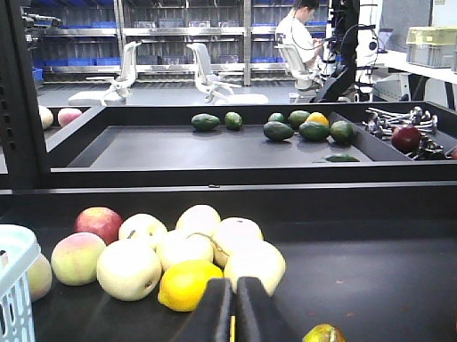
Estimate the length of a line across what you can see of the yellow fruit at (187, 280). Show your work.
Physical span ≈ 7.7 cm
Edges: (166, 306), (205, 260)
Span in the image = √((205 − 166)² + (306 − 260)²) = 60 px
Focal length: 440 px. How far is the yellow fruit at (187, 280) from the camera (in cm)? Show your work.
Distance from the camera = focal length × physical span ÷ span in the image = 440 × 7.7 ÷ 60 = 56.5 cm
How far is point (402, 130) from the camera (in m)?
1.23
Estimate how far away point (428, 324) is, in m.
0.56
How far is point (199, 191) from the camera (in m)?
0.82
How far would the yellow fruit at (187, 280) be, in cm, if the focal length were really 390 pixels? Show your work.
Distance from the camera = focal length × physical span ÷ span in the image = 390 × 7.7 ÷ 60 = 50.0 cm
